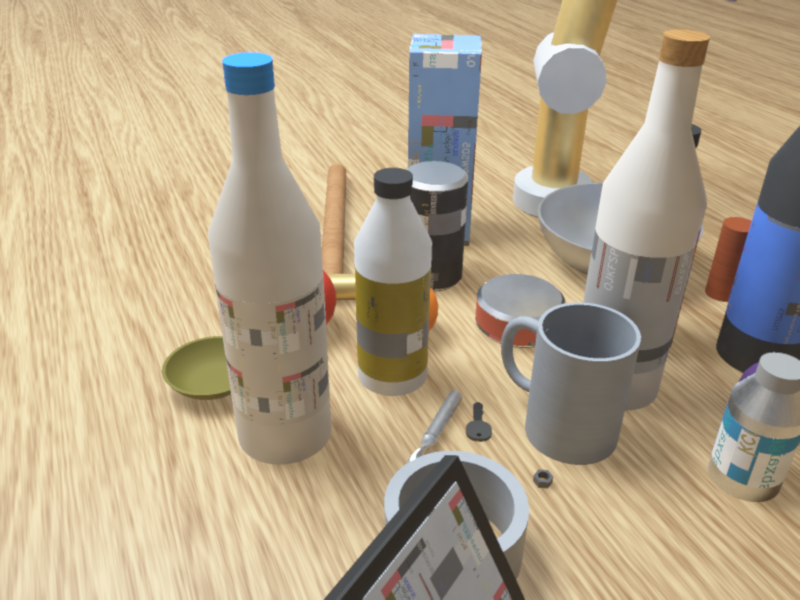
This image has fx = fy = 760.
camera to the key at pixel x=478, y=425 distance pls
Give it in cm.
Roughly 62.6 centimetres
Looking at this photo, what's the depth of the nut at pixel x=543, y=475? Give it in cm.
Roughly 58.1 centimetres
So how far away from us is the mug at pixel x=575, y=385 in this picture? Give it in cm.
Roughly 55.4 centimetres
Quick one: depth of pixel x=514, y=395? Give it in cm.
Roughly 66.3 centimetres
